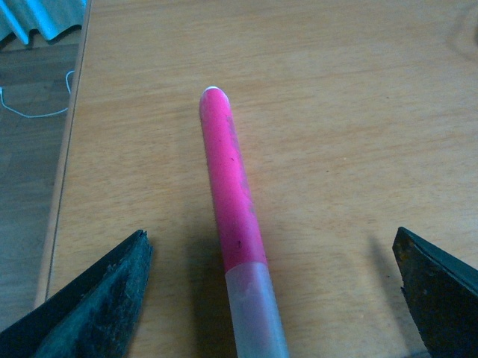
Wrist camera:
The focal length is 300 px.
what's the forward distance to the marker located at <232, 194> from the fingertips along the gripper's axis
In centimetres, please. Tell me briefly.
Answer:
Close to 2.3 cm.
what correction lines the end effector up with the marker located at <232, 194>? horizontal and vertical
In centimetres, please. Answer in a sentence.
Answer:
Adjust 1.1 cm left and 0.6 cm up.
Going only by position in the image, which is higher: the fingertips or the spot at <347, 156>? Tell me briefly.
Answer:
The spot at <347, 156> is higher in the image.
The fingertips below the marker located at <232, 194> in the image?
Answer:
Yes.
